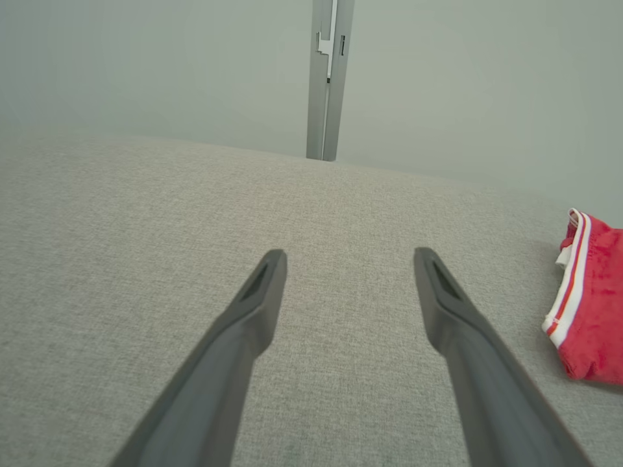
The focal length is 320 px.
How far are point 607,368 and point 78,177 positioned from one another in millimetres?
477

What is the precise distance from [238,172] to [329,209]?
12.1cm

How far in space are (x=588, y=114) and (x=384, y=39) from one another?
412mm

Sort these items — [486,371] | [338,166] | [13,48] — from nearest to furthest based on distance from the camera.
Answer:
[486,371], [338,166], [13,48]

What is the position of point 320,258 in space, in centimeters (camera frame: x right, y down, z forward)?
(0.8, 2.1, 26.3)

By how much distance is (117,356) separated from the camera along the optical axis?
0.193 m

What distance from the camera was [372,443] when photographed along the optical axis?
0.164m

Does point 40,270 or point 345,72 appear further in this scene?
point 345,72

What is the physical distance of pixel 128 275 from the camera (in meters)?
0.238

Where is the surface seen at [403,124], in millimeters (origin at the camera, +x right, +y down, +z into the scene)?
(186, -220, 628)

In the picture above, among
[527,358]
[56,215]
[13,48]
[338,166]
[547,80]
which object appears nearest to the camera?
[527,358]

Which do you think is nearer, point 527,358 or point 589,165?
point 527,358

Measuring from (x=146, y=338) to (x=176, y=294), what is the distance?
0.113 ft

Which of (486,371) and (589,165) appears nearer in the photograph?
(486,371)

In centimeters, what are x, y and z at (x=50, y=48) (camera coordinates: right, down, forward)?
(-52.2, -37.1, 64.8)

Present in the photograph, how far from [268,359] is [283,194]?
0.182 meters

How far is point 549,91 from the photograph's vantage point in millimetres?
540

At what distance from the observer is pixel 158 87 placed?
66.4 cm

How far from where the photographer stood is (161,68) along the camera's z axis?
64.0cm

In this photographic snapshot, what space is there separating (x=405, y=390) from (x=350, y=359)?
0.037 m

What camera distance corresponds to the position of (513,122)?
1.918 feet

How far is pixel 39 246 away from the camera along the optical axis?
0.257 metres

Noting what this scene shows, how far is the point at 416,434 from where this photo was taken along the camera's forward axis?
16.8cm
